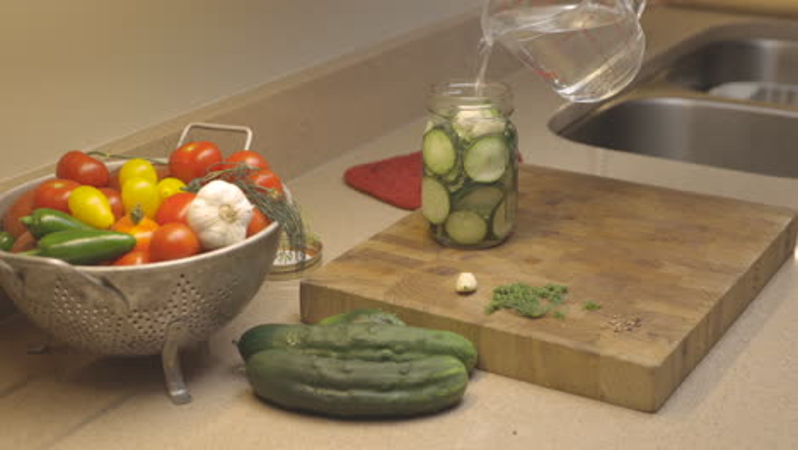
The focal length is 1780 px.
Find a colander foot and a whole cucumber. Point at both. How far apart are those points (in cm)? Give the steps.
Colander foot: pixel (174, 367), depth: about 156.5 cm
Whole cucumber: pixel (358, 341), depth: about 153.6 cm
Offset across the image: about 16.5 cm
Depth offset = 156.5 - 153.6 = 2.9 cm
Distance = sqrt(offset across the image^2 + depth offset^2) = sqrt(16.5^2 + 2.9^2) = 16.8 cm
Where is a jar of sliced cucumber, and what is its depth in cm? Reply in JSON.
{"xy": [469, 164], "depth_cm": 174.5}
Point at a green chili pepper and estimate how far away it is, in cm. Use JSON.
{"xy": [84, 246], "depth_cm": 147.6}
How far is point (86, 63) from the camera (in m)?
1.802
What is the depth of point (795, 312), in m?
1.733
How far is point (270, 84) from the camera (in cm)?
208.5
